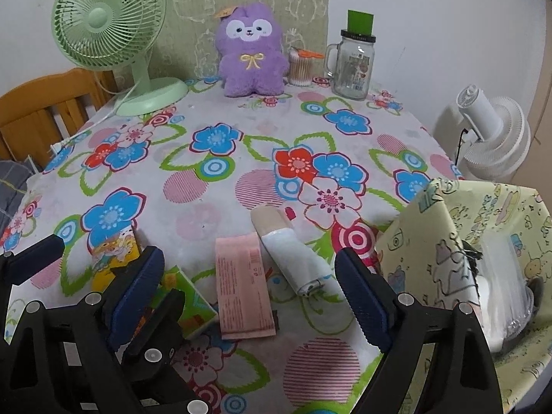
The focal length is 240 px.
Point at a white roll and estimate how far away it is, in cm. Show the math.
Position in the image: (290, 253)
Endpoints: (278, 267), (309, 246)
Size in pixels = √((309 - 278)² + (267 - 246)²) = 37 px
True size ≈ 3.0 cm
Distance from the camera = focal length · true size / size in pixels = 240 · 3.0 / 37 = 19.5 cm
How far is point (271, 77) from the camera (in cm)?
41.4
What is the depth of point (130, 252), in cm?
15.9
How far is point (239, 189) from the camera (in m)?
0.259
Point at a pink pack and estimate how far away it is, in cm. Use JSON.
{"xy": [243, 291], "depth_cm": 16.7}
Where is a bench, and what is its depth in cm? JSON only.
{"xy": [213, 226], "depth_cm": 22.4}
